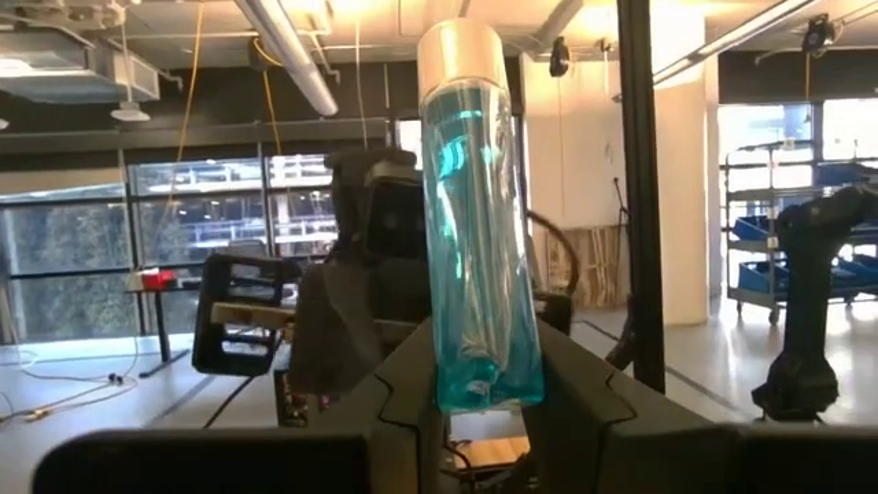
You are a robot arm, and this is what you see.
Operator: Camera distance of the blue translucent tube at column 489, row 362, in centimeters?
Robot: around 7.8 cm
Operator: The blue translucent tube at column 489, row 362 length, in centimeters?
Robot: around 6.5 cm
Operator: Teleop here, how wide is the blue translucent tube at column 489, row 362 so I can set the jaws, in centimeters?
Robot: around 1.9 cm
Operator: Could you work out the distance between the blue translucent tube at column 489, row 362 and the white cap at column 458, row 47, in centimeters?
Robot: around 6.9 cm
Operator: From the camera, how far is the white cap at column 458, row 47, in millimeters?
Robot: around 99 mm
